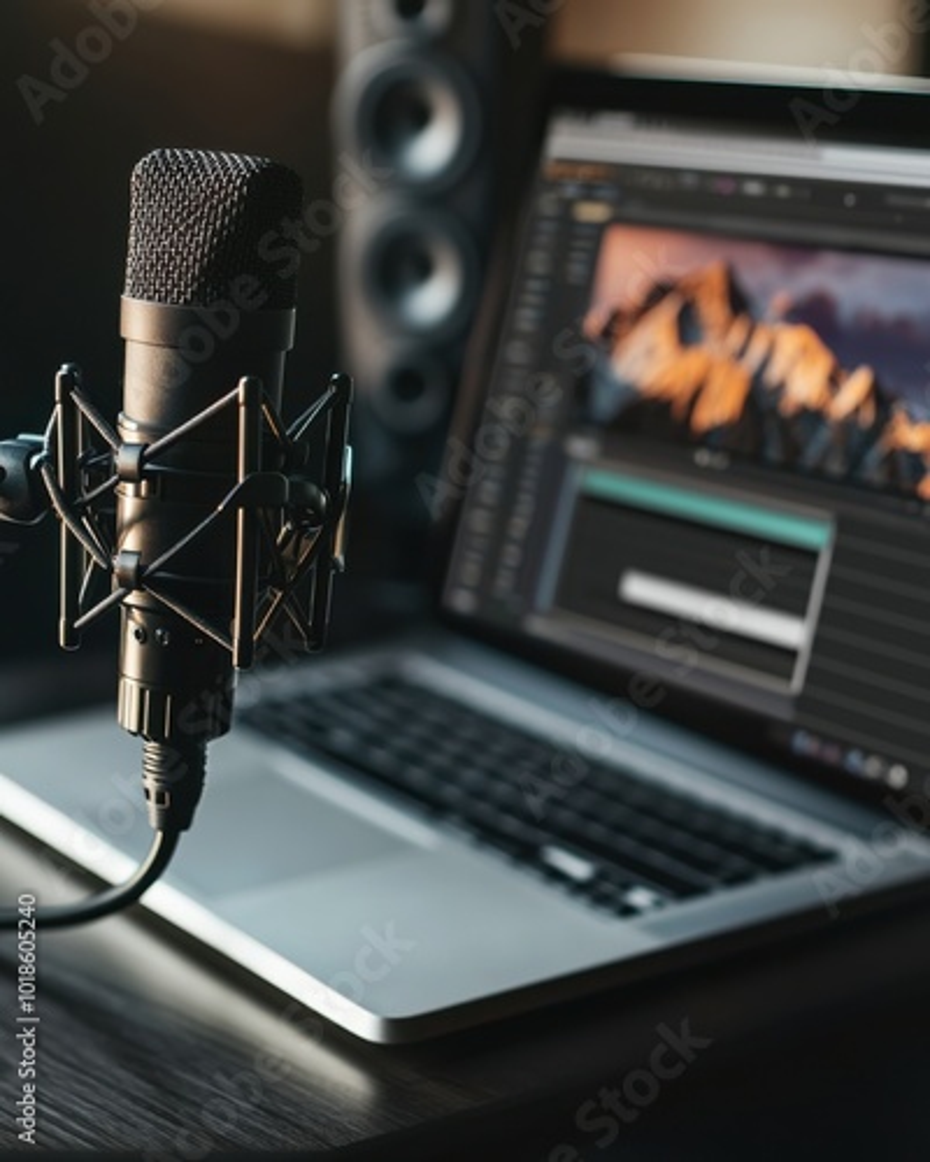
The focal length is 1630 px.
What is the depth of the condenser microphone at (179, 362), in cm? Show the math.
Edges: (209, 152), (183, 815)
Actual size parallel to the image plane ~ 21.2 cm
Apparent size = sqrt((209 - 183)**2 + (815 - 152)**2) = 664 px
Distance = focal length * actual size / apparent size = 1630 * 21.2 / 664 = 52.0 cm
